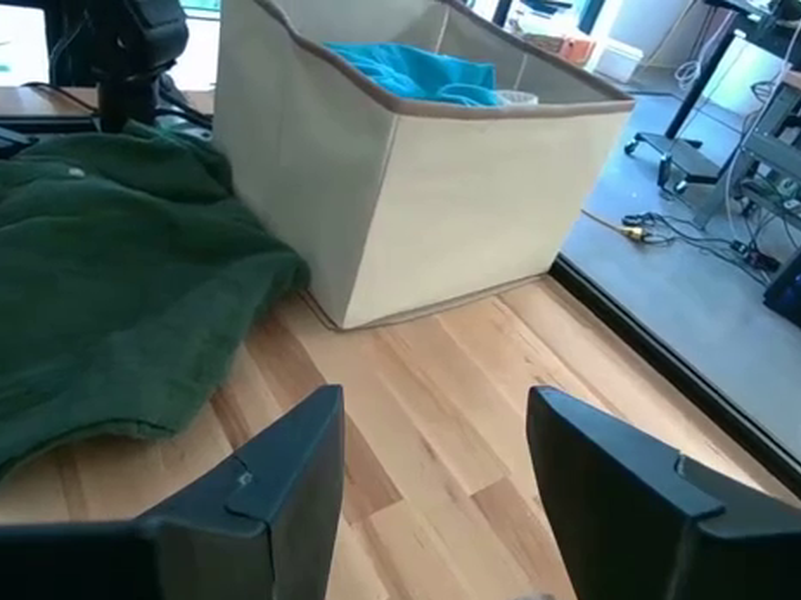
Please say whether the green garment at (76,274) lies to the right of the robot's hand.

nope

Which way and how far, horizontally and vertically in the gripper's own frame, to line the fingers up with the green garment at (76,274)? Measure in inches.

9.8 left and 2.5 down

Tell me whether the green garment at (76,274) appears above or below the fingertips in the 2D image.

above

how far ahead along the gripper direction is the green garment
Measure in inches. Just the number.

12.1

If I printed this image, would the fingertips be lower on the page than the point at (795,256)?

yep

